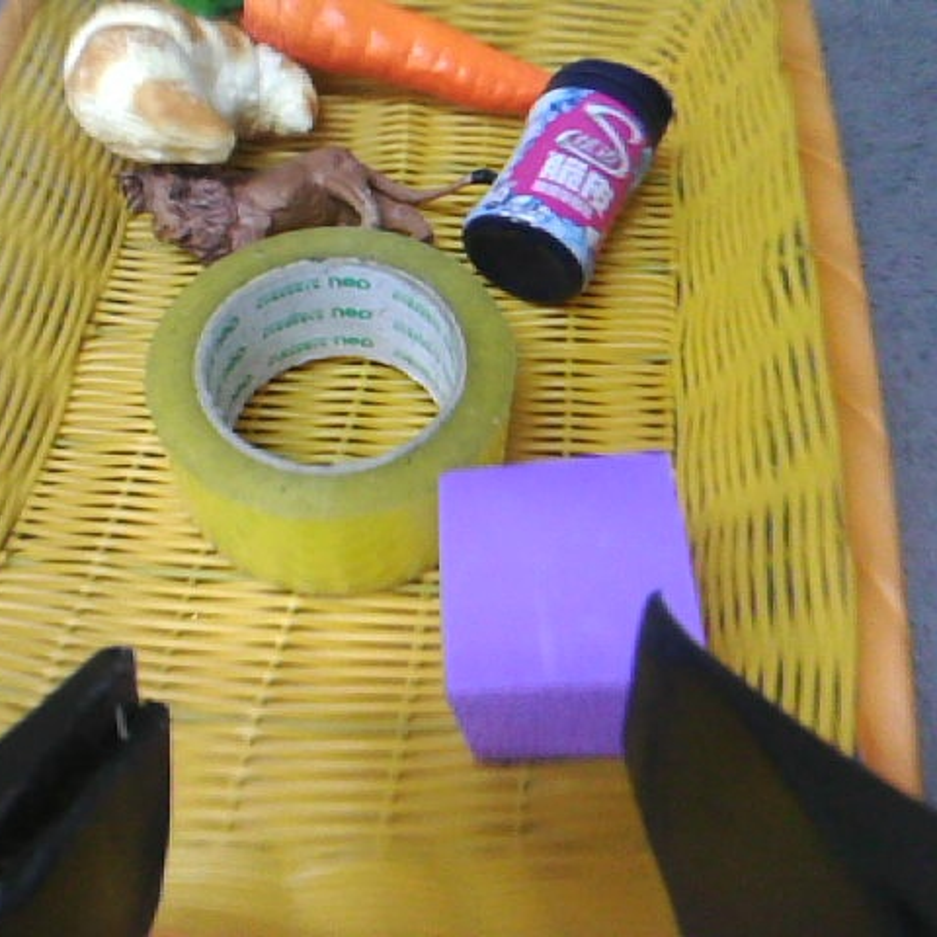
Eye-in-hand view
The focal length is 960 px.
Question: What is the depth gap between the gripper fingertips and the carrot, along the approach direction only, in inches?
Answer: 12.6

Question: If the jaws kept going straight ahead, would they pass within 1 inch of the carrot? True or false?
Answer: false

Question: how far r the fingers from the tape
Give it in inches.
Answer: 9.0

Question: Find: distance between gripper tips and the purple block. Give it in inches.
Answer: 4.4

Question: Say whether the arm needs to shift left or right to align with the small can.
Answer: right

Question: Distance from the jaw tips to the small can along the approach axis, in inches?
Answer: 9.5

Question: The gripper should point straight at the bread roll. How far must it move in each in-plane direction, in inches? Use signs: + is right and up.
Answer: (-2.7, +2.8)

